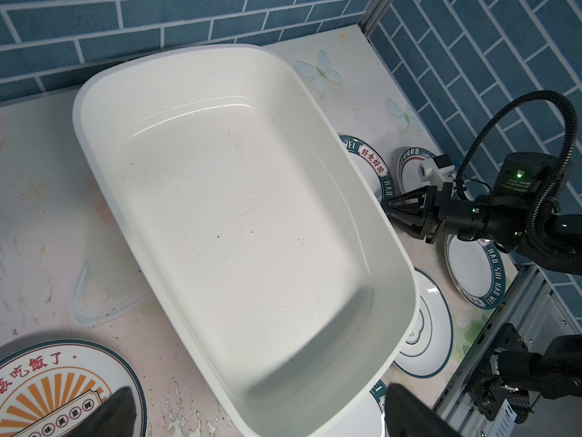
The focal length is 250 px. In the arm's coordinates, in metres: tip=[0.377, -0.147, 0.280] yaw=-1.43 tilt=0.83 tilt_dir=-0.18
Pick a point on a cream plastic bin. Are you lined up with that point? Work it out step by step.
Cream plastic bin: at (272, 257)
Going straight down, the gripper lands at: (197, 360)
Error right in the image ≈ 0.113 m
Error up in the image ≈ 0.130 m
Image right, in the arm's axes = (cos(yaw), sin(yaw)) = (cos(-1.43), sin(-1.43)) = (0.140, -0.990)
Image up, in the arm's axes = (-sin(yaw), cos(yaw)) = (0.990, 0.140)
Move = error right × image right + error up × image up = 0.113 × (0.140, -0.990) + 0.130 × (0.990, 0.140) = (0.145, -0.094) m
Goal = tip + move = (0.377, -0.147) + (0.145, -0.094) = (0.522, -0.241) m
Length of the move = √(0.145² + (-0.094)²) = 0.173 m
Lined up (within 0.02 m)? 0.173 ≥ 0.02, so no
